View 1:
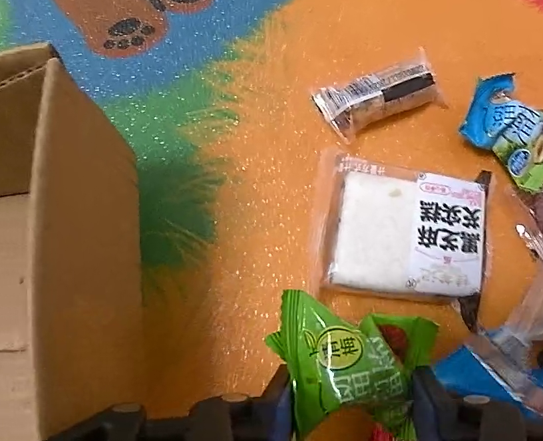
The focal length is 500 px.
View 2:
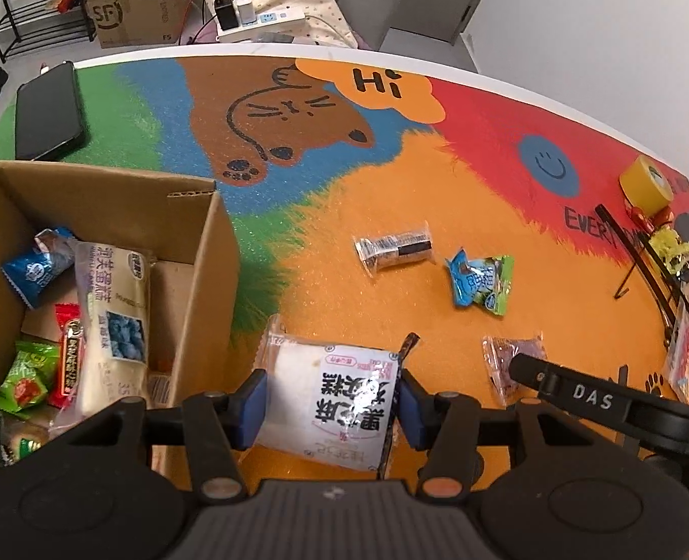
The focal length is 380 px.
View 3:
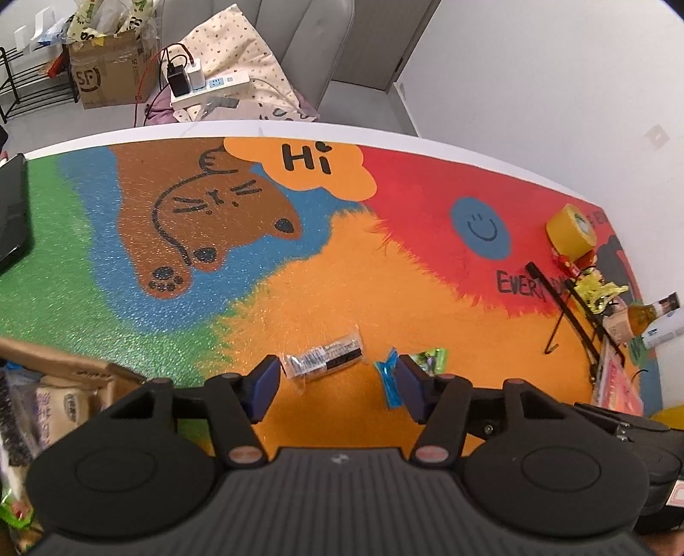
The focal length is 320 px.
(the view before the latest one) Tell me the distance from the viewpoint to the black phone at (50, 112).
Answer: 266 millimetres
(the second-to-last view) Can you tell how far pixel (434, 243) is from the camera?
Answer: 309 millimetres
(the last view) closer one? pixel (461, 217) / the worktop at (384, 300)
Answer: the worktop at (384, 300)
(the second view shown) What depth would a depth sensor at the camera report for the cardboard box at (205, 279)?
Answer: 158 millimetres
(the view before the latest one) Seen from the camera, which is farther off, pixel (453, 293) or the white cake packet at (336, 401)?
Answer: pixel (453, 293)
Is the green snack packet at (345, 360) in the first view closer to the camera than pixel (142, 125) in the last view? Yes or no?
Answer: yes
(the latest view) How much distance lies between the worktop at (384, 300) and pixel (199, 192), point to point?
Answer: 198 millimetres
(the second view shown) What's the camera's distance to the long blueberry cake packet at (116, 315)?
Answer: 176 millimetres
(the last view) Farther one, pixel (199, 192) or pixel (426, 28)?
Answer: pixel (426, 28)
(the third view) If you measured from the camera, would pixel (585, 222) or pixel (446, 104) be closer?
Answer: pixel (585, 222)
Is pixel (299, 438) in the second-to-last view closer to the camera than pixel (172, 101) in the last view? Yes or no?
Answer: yes
